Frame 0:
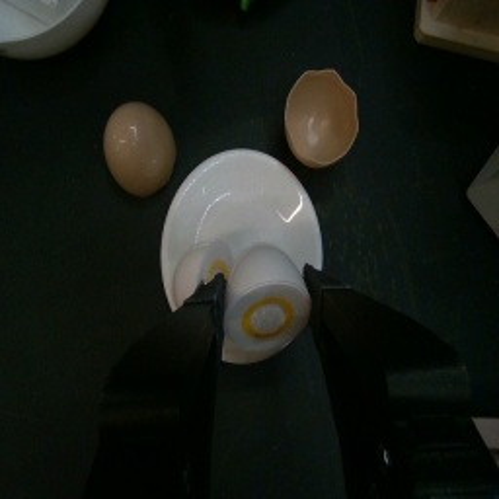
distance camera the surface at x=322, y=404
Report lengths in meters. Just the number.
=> 0.203
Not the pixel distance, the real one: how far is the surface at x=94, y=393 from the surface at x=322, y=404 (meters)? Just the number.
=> 0.150
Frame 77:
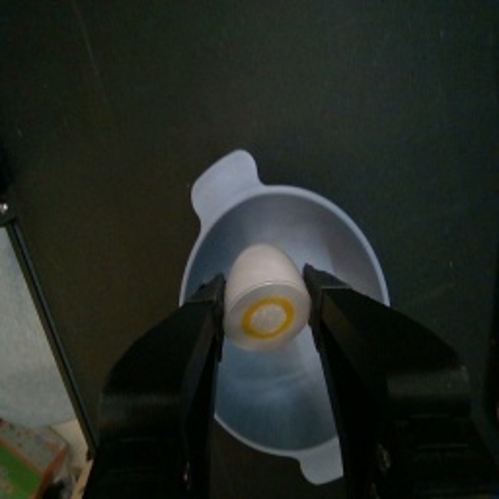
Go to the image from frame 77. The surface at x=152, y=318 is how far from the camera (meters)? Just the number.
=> 0.255
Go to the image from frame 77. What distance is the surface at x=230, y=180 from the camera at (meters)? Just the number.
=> 0.228
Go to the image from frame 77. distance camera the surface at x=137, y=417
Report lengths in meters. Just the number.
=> 0.060
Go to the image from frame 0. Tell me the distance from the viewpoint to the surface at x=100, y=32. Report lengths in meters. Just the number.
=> 0.226
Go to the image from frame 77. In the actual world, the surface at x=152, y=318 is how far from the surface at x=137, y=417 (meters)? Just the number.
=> 0.205
